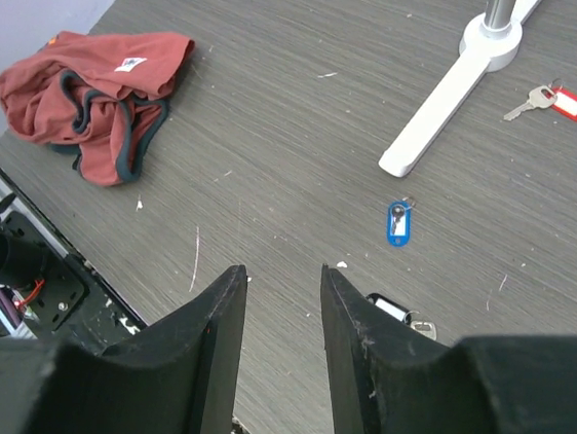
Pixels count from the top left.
**Question:** 18 cm: is the point at <484, 190> farther than that from the camera?
**Answer:** yes

**Question:** At what distance from the camera does the point at <152, 239> appear?
**Answer:** around 50.3 cm

**Question:** I need to know if the point at <204, 217> is closer than 30 cm to the camera.
**Answer:** no

**Question:** Camera distance of the point at <518, 186>?
**Answer:** around 39.6 cm

**Question:** the camera and the point at <308, 94> less than 30 cm apart?
**Answer:** no

**Question:** How far off is the point at <290, 245> from whoever took this picture?
**Answer:** around 44.6 cm

